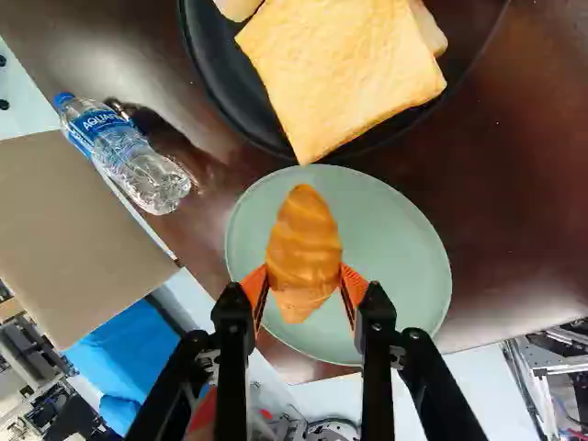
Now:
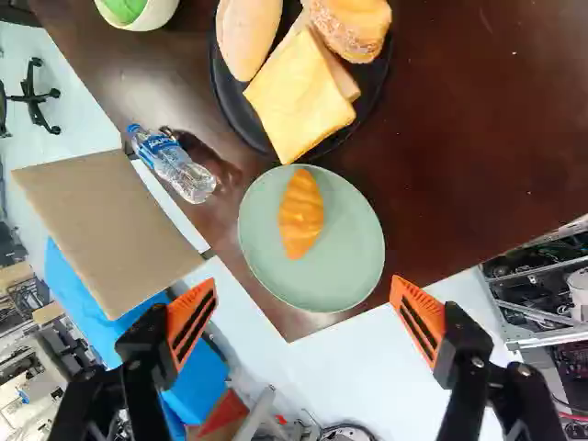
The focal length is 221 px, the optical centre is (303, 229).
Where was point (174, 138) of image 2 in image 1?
[125, 115]
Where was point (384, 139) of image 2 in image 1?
[471, 131]
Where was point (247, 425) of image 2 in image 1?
hidden
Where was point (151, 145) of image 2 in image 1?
[86, 125]
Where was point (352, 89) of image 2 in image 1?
[436, 36]
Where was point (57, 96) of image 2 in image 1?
[3, 63]
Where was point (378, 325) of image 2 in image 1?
hidden
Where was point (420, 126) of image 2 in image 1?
[536, 114]
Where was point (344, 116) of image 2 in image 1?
[425, 85]
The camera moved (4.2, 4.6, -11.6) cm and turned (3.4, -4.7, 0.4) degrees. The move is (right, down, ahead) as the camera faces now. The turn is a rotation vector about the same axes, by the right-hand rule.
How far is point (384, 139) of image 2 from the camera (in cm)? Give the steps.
Same point in image 1: (471, 131)
Lens distortion: small
Without the rotation = (471, 131) rotated by (-3.4, 4.7, -0.4) degrees = (496, 139)
Parallax in x = 496 - 384 = 112 px
Pixels from centre = 496 - 303 = 193 px
Depth = (focal length * move right - pixels from centre * move ahead) / parallax = (221 * 4.2 - 193 * (-11.6)) / 112 = (928.2 - (-2238.8)) / 112 = 3167 / 112 = 28.3 cm
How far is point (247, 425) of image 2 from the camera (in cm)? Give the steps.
Same point in image 1: hidden, so can't triangulate
Depth: about 172.5 cm
